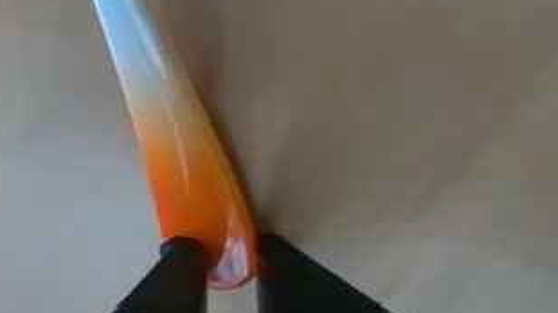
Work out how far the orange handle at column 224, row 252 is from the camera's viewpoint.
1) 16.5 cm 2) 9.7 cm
2
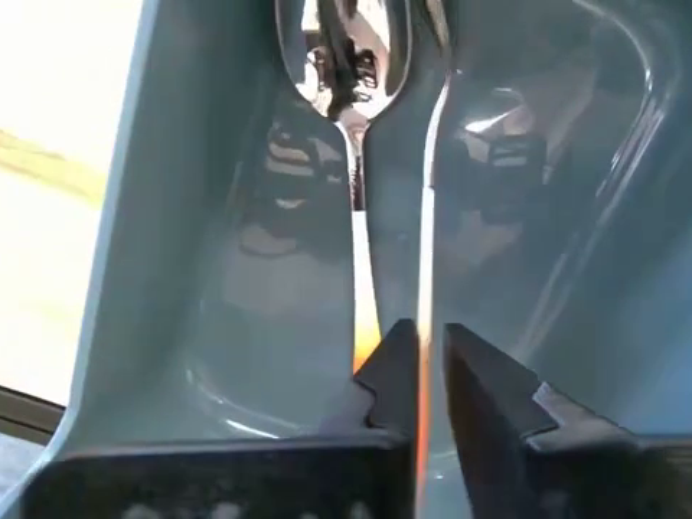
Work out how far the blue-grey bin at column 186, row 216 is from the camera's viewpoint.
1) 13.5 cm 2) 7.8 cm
1
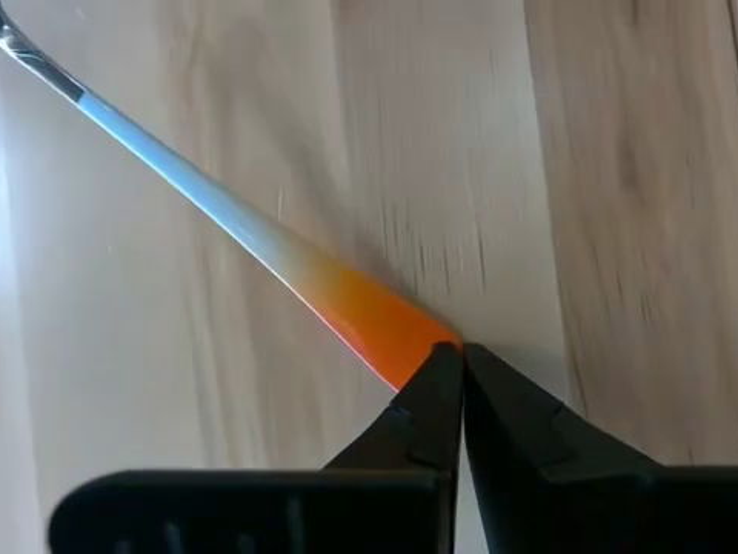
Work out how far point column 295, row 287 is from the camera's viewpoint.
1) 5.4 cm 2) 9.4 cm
2
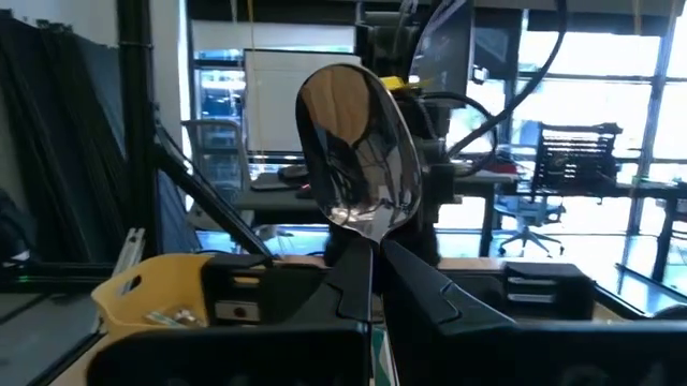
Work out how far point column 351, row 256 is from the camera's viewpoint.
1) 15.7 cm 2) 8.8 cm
2
